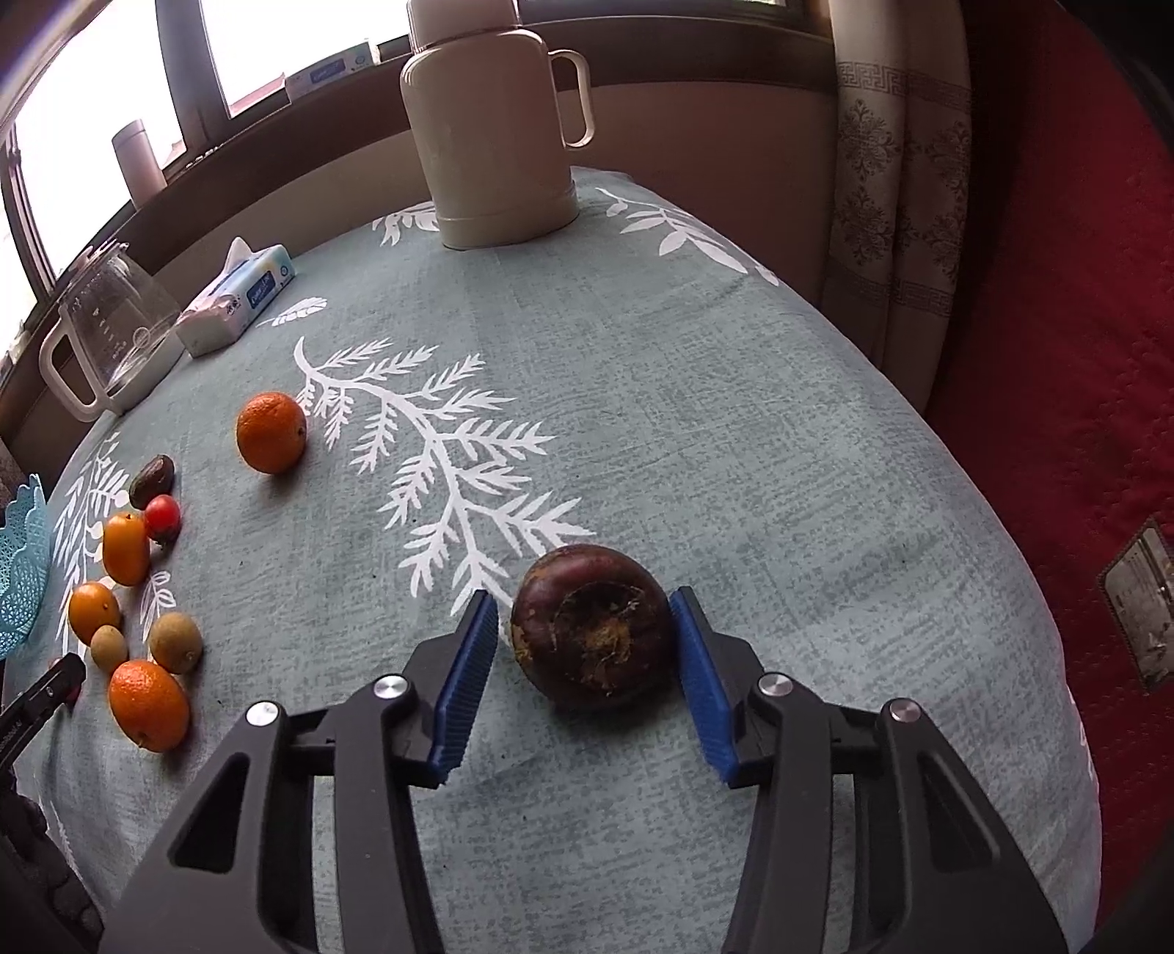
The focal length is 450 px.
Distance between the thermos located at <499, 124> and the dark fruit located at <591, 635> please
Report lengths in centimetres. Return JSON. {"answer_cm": 33.7}
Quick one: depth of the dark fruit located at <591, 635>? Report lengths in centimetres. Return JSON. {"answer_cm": 10.2}
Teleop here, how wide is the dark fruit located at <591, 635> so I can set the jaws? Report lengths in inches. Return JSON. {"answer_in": 1.6}
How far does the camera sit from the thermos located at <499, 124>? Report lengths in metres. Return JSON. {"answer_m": 0.248}
